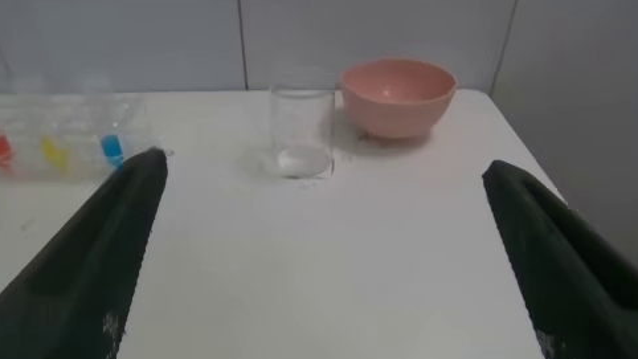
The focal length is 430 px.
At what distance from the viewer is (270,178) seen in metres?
0.513

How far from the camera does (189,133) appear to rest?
59.7 cm

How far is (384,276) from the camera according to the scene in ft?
1.289

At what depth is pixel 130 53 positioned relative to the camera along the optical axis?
66.7cm

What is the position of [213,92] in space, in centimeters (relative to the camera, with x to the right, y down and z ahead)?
(-17.5, -14.5, 70.5)

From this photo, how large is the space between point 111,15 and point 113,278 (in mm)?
668

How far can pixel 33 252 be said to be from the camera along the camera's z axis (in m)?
0.409

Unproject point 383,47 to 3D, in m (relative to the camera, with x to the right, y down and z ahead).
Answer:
(0.097, -0.203, 0.672)

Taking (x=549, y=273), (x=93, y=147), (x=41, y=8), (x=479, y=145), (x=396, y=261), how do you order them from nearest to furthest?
(x=549, y=273), (x=396, y=261), (x=93, y=147), (x=479, y=145), (x=41, y=8)

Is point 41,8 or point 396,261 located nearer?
point 396,261

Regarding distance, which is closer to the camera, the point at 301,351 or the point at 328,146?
the point at 301,351

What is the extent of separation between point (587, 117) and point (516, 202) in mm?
759

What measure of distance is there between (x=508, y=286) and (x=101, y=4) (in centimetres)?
65.1

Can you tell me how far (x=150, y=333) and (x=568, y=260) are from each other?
0.332m

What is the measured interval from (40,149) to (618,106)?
0.864 meters

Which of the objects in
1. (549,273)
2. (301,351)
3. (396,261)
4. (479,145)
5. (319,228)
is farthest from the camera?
(479,145)

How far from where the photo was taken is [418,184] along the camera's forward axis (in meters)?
0.504

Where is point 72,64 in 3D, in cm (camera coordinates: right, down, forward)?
(-40.4, -18.8, 67.6)

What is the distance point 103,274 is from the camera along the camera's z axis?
8.0 centimetres

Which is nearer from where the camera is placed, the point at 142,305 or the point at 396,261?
the point at 142,305

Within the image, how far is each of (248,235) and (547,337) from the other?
1.187 ft

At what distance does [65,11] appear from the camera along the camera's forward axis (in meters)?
0.626

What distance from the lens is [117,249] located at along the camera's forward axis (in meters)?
0.087
